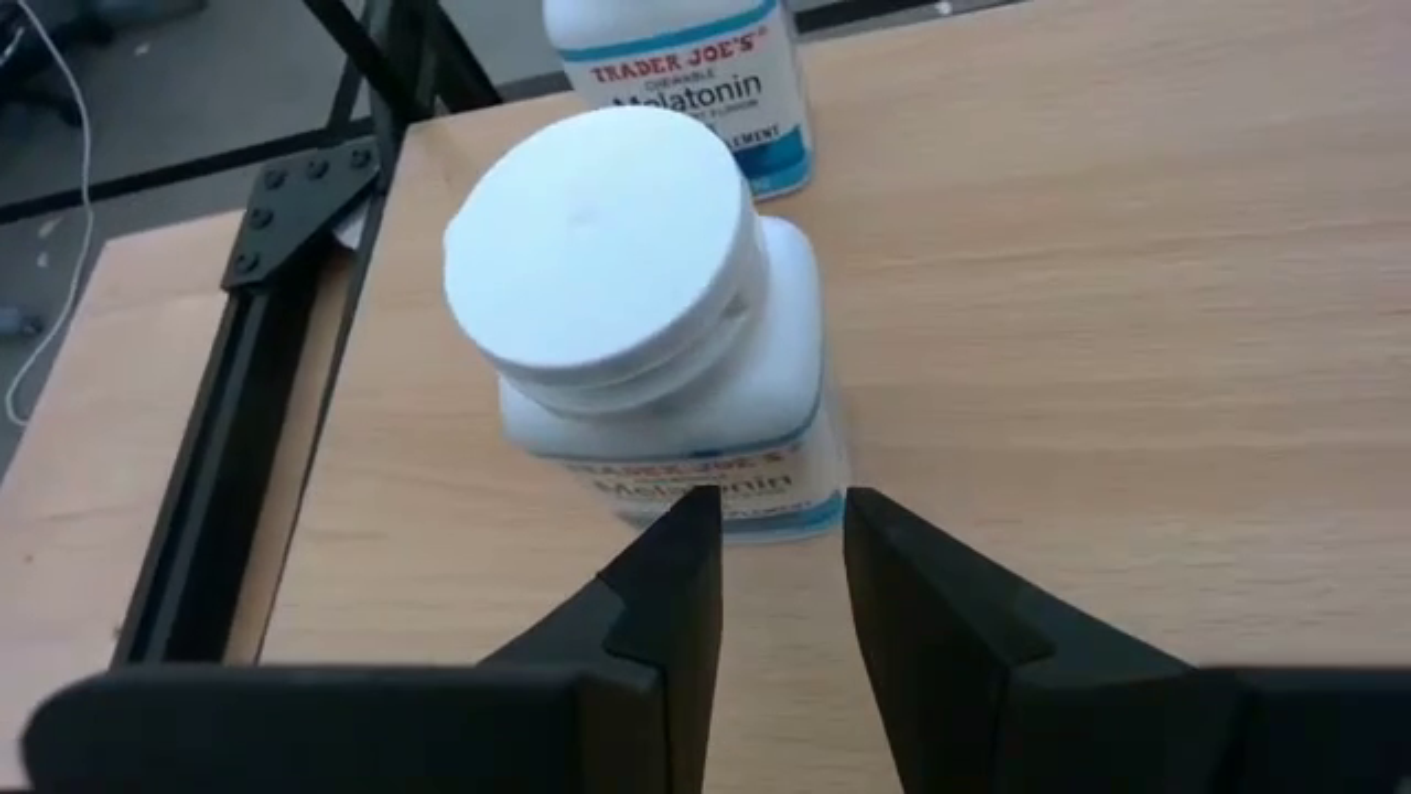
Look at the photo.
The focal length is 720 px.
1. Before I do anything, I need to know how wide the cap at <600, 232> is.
37 mm.
